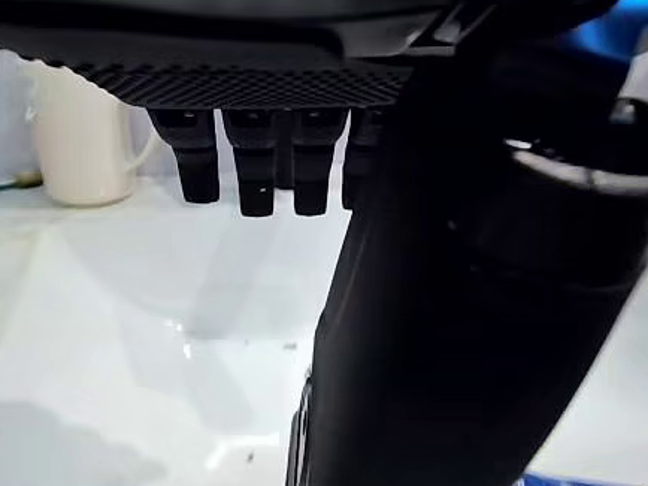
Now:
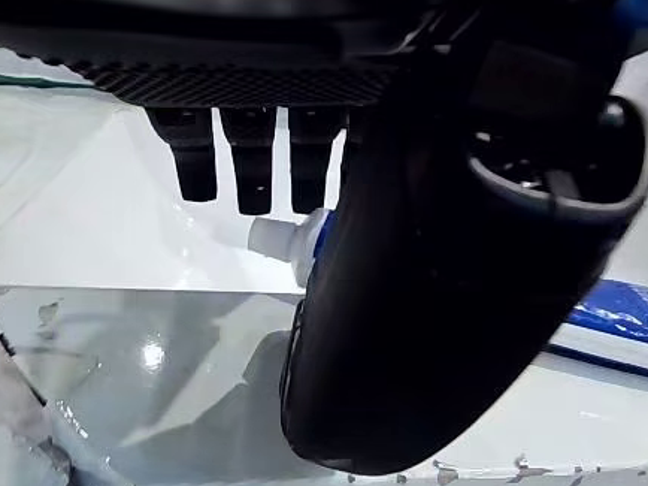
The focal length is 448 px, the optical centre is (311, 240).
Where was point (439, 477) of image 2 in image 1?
out of view
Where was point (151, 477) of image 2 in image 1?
out of view
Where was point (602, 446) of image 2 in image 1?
out of view
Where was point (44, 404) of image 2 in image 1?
out of view
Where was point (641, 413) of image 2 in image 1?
out of view
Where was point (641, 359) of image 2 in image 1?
out of view
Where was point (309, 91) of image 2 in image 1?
on the gripper
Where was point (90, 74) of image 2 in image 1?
on the gripper
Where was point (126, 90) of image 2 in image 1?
on the gripper
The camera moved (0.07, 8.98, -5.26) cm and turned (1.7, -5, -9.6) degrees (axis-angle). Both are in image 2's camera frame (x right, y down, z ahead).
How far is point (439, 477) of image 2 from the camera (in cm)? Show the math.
Match in image 1: out of view, so can't triangulate
Estimated depth ≈ 10.4 cm
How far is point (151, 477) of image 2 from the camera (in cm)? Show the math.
Match in image 1: out of view, so can't triangulate
Estimated depth ≈ 9.2 cm
